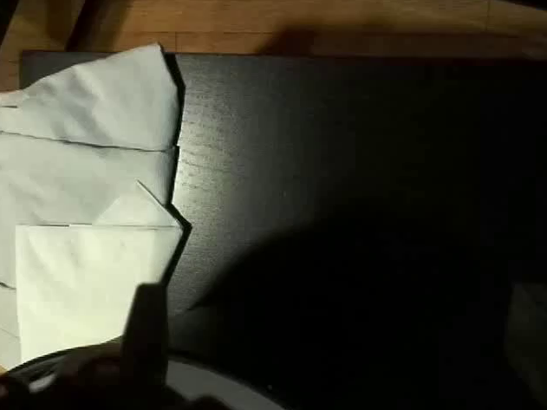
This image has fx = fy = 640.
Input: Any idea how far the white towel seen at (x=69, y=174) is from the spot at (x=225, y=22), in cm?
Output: I'd say 85.5 centimeters.
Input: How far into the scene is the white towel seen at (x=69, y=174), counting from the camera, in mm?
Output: Roughly 577 millimeters from the viewpoint.
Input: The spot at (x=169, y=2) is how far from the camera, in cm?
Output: 135.7 centimeters.
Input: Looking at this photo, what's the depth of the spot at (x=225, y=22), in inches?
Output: Close to 53.2 inches.
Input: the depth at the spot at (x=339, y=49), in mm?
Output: Approximately 1327 millimeters.
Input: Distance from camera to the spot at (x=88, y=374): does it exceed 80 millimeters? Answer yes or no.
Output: Yes
